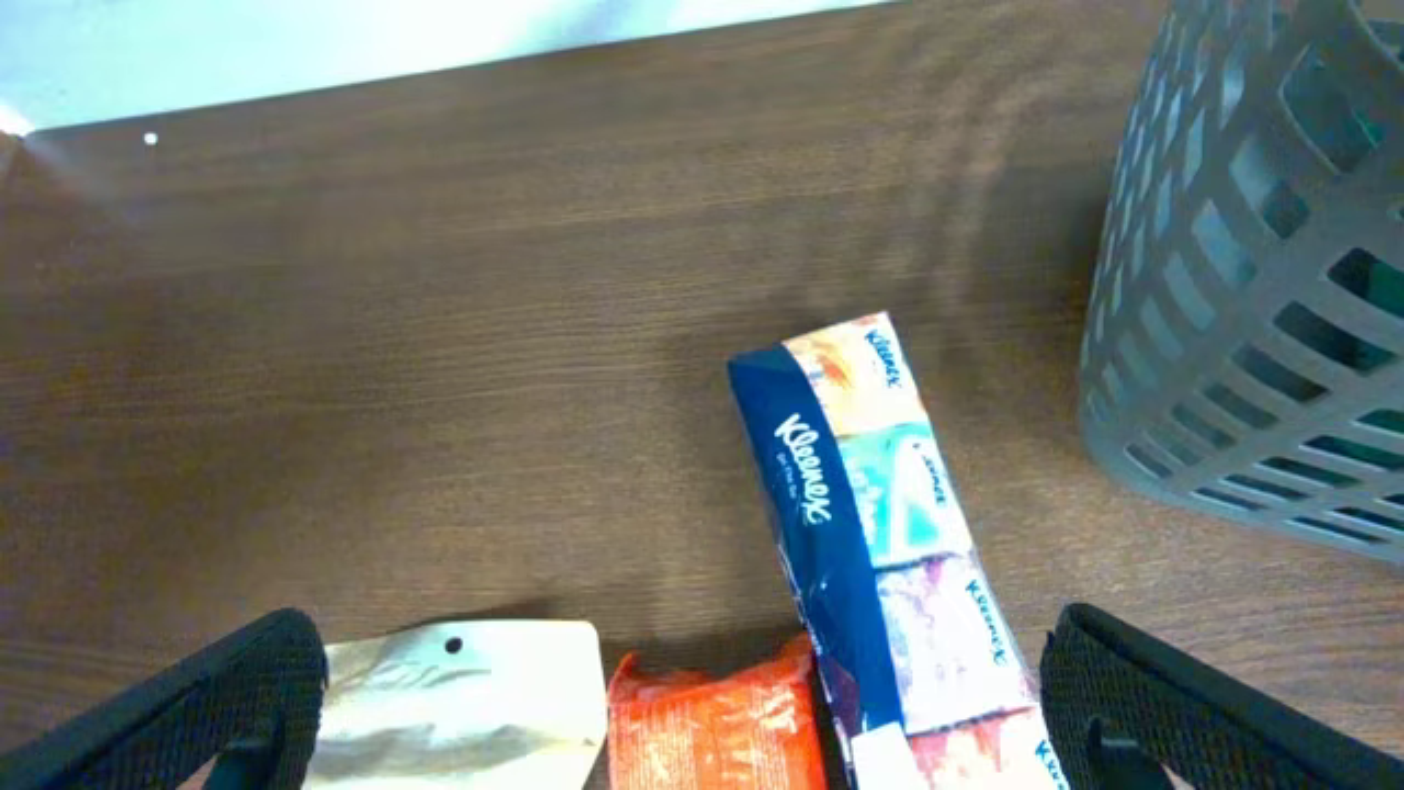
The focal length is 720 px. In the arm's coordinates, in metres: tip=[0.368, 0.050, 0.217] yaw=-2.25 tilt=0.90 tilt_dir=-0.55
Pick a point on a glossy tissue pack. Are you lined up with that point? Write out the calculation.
Glossy tissue pack: pixel (929, 681)
Spot straight below the gripper: (776, 703)
Offset right in the image ≈ 0.053 m
Offset up in the image ≈ 0.006 m
Image right, in the arm's axes = (cos(yaw), sin(yaw)) = (cos(-2.25), sin(-2.25)) = (-0.628, -0.778)
Image up, in the arm's axes = (-sin(yaw), cos(yaw)) = (0.778, -0.628)
Move = offset right × image right + offset up × image up = 0.053 × (-0.628, -0.778) + 0.006 × (0.778, -0.628) = (-0.029, -0.045) m
New position = tip + move = (0.368, 0.050) + (-0.029, -0.045) = (0.339, 0.005) m
Length of the move = √((-0.029)² + (-0.045)²) = 0.054 m
Lined up (within 0.02 m)? 0.054 ≥ 0.02, so no
